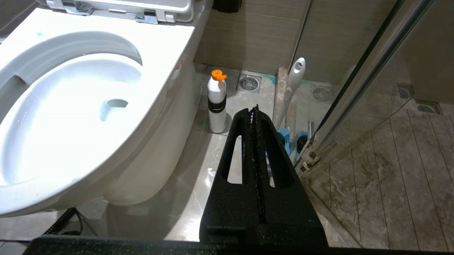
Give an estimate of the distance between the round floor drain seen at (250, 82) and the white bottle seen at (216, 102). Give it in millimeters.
about 314 millimeters
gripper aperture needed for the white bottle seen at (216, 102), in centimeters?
about 5.5 centimeters
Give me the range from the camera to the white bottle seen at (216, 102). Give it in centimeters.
about 67.8 centimeters
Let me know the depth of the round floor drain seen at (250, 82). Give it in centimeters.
about 94.4 centimeters
